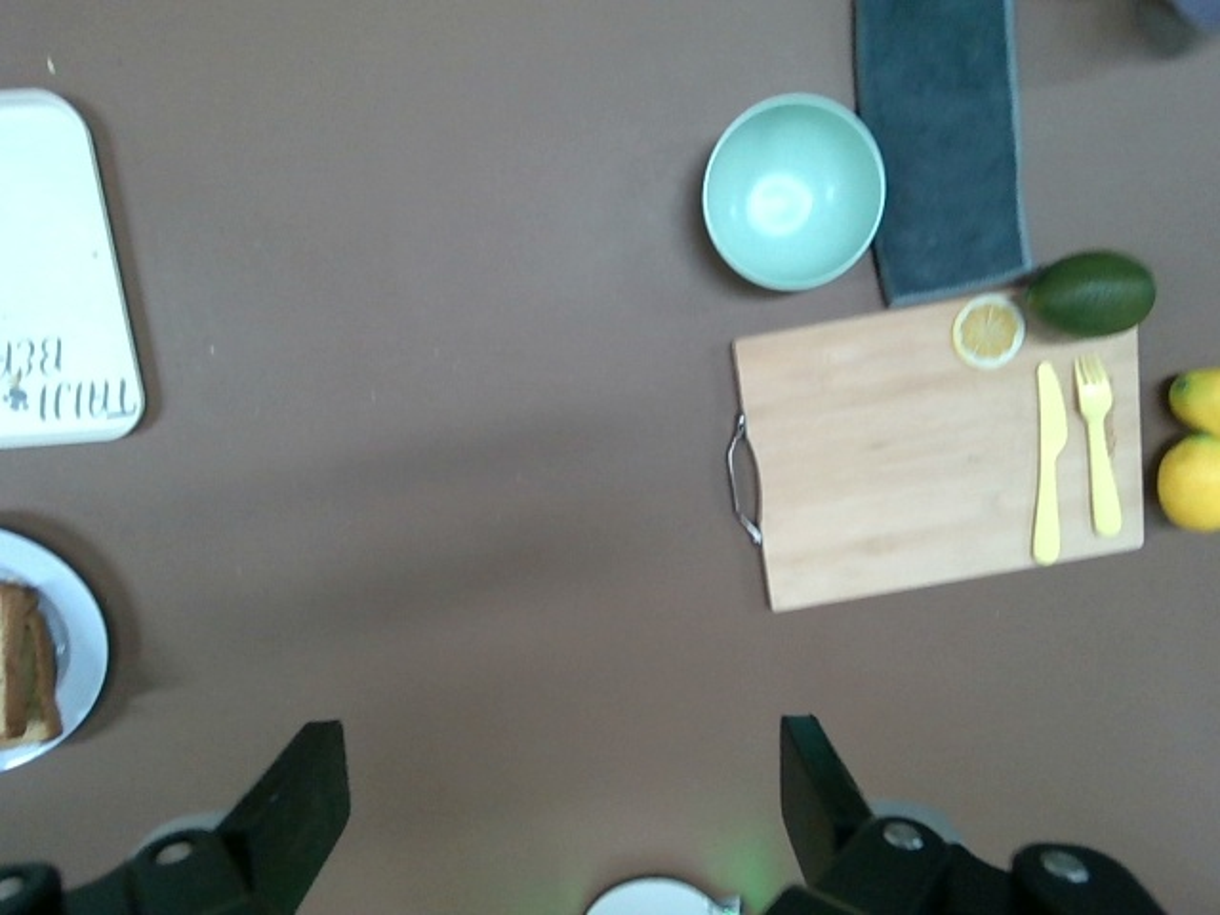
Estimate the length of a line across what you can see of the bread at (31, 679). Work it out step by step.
Real span ≈ 12.9 cm
Edge pixels: (31, 589), (31, 742)
Apparent span = 742 - 589 = 153 px
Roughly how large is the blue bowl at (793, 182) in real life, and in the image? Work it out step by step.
Real span ≈ 14.1 cm
Edge pixels: (794, 94), (794, 290)
Apparent span = 290 - 94 = 196 px
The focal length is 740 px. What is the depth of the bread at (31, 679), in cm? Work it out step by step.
Depth = focal length × real span / apparent span = 740 × 12.9 / 153 = 62.4 cm
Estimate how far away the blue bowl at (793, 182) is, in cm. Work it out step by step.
Depth = focal length × real span / apparent span = 740 × 14.1 / 196 = 53.2 cm
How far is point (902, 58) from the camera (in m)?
0.561
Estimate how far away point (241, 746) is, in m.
0.664
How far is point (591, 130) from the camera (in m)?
0.572
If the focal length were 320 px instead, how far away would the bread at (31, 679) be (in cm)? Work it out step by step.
Depth = focal length × real span / apparent span = 320 × 12.9 / 153 = 27.0 cm
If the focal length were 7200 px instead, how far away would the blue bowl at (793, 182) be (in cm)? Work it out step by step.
Depth = focal length × real span / apparent span = 7200 × 14.1 / 196 = 518.0 cm
